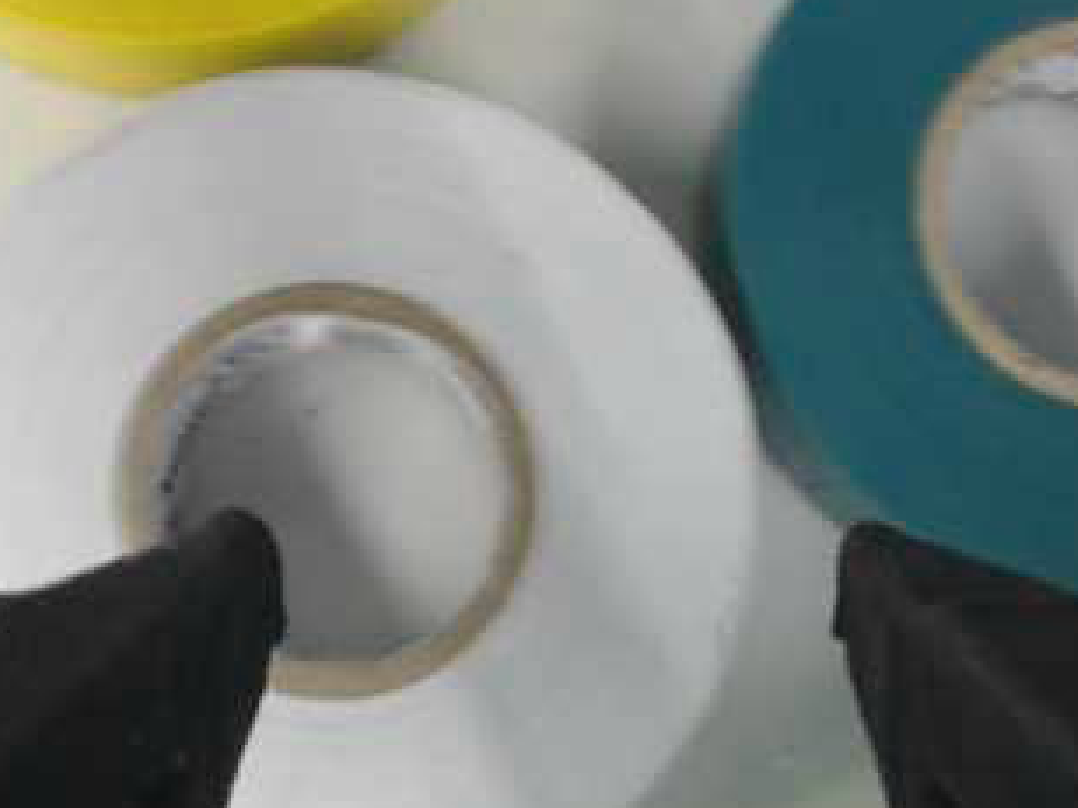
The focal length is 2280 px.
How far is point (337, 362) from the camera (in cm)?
21.3
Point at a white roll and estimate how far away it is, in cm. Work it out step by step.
Position in the image: (288, 239)
Endpoints: (39, 185), (654, 778)
Apparent size = sqrt((654 - 39)^2 + (778 - 185)^2) = 854 px
Actual size ≈ 7.8 cm
Depth = focal length * actual size / apparent size = 2280 * 7.8 / 854 = 20.8 cm
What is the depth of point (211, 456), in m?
0.212
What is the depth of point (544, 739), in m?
0.208
